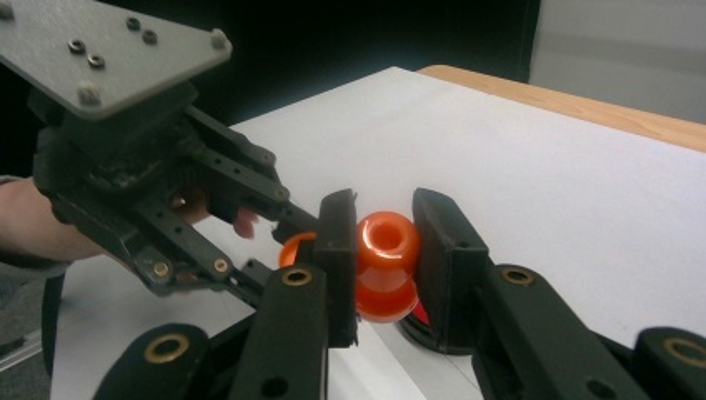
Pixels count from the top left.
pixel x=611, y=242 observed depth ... 24.5 centimetres.
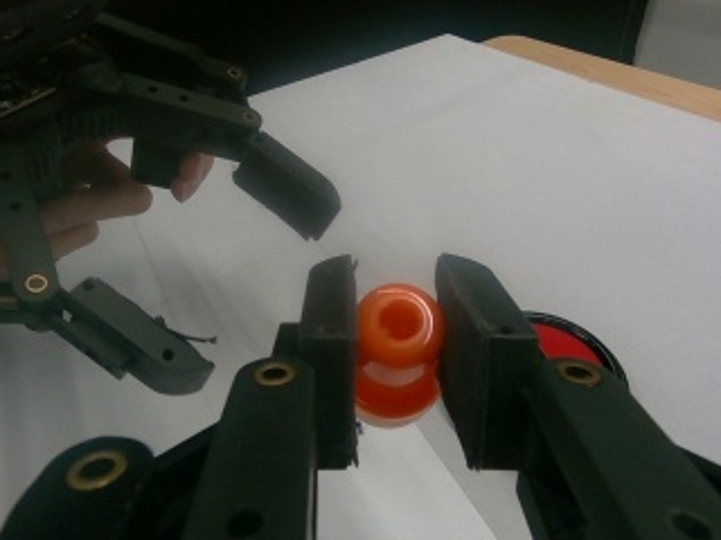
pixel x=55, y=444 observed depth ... 20.9 centimetres.
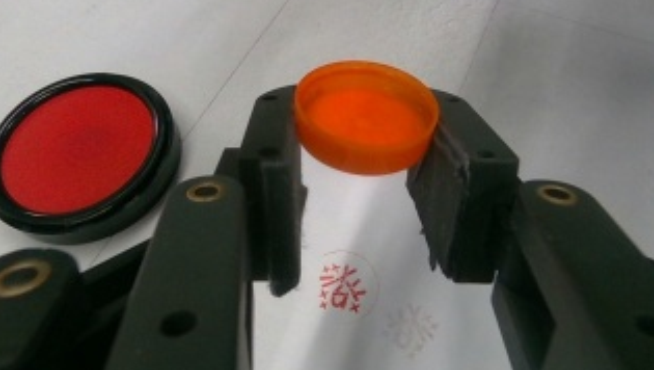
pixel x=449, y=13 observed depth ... 20.9 centimetres.
